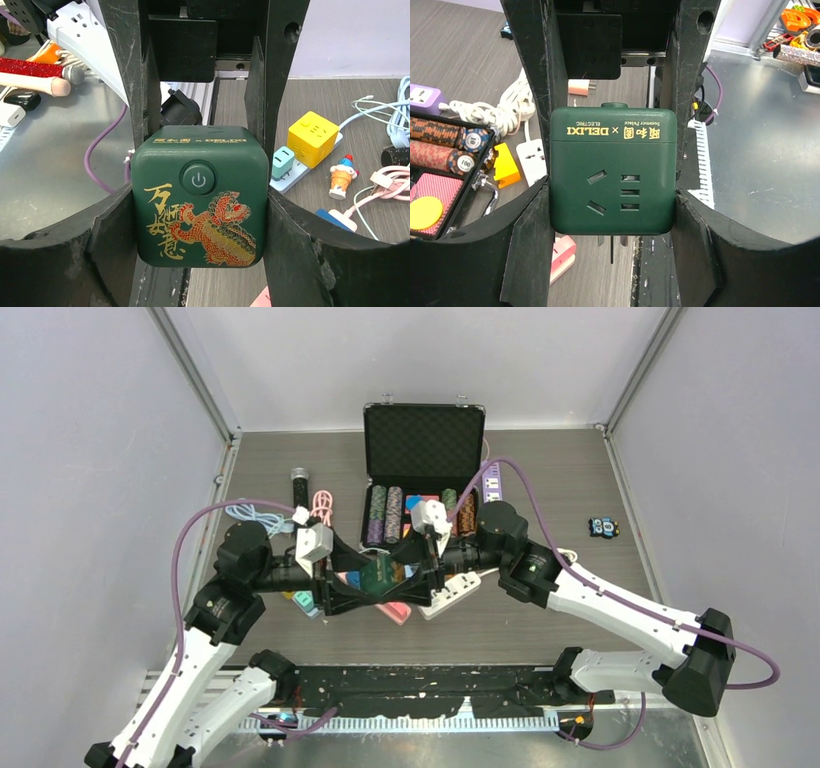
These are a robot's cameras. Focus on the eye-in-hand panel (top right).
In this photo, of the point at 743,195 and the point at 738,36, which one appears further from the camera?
the point at 738,36

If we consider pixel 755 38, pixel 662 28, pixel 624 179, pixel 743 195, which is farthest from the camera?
pixel 755 38

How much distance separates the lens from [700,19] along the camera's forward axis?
5.16 inches

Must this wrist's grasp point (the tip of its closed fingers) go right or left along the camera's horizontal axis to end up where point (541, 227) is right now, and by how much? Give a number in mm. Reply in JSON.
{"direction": "left", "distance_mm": 27}

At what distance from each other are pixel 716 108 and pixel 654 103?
0.145 meters

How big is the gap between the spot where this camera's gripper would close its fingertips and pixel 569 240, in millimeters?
236

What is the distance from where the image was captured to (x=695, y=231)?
0.292 feet

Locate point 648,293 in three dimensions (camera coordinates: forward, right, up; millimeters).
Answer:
(403, 50, -206)

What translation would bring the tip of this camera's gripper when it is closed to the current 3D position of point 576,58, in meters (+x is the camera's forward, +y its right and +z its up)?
(0.027, -0.025, 0.079)

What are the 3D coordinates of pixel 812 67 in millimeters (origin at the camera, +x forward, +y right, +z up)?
(738, 542, 236)

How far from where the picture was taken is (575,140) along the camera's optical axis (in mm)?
118

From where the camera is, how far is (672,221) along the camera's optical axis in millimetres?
120

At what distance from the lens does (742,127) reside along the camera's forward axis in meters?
0.614

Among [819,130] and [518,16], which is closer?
[518,16]

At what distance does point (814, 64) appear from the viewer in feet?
2.410

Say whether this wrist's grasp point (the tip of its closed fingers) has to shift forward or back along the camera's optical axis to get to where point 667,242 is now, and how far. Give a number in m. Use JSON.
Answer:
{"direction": "forward", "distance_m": 0.297}

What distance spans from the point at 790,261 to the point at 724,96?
0.684 metres

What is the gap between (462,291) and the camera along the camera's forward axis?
0.056 meters

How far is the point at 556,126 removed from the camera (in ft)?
0.390

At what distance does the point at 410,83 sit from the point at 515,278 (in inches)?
25.79

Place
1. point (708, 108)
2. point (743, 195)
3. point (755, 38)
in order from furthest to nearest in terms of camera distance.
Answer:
point (755, 38), point (708, 108), point (743, 195)

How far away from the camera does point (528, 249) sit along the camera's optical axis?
3.38 inches

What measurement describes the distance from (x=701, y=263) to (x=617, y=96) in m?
0.566

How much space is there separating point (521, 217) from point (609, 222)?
0.139 feet

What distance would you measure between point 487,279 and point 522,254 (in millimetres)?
20

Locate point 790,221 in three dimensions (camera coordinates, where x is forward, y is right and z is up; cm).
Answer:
(49.6, 32.3, -12.4)

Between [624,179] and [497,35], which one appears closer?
[624,179]
